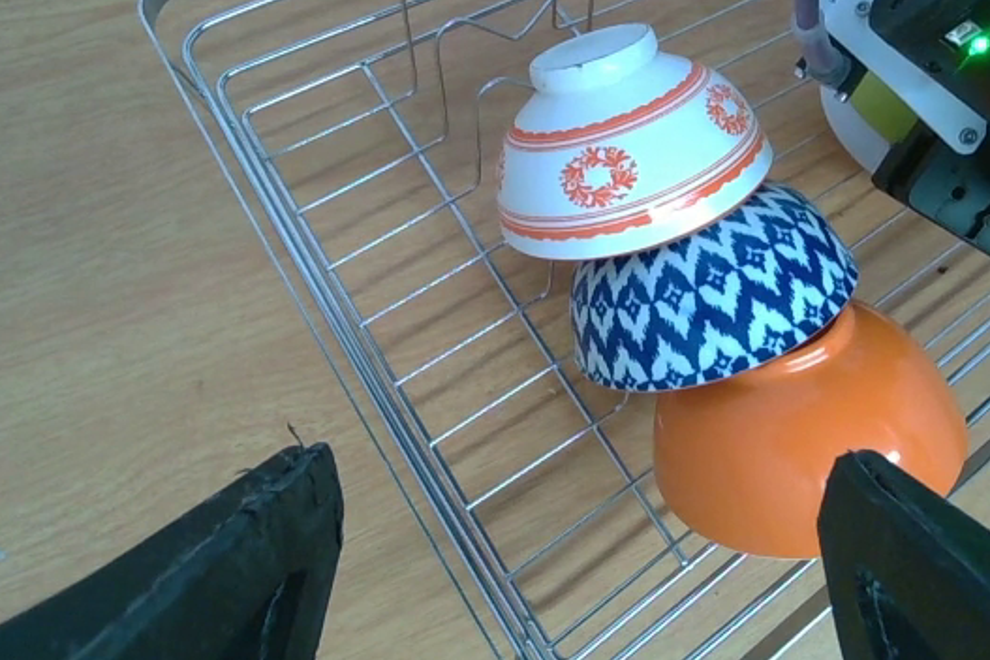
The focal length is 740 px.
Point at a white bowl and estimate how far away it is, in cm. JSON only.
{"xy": [637, 145], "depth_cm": 23.9}
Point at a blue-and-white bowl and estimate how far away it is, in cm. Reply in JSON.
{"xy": [690, 311], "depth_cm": 23.8}
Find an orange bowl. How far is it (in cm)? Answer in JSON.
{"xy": [750, 442], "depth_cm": 23.0}
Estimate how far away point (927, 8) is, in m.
0.165
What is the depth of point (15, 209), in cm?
33.0
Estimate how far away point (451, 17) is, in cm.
41.4
